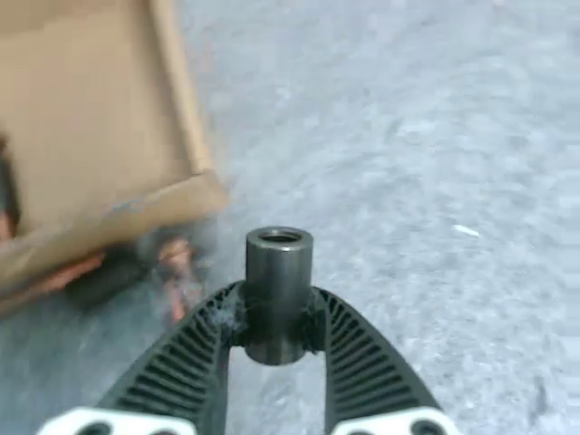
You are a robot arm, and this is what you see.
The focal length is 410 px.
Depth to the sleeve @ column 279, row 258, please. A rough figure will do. 4 inches
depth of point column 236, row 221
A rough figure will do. 9 inches
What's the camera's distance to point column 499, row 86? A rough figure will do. 9 inches
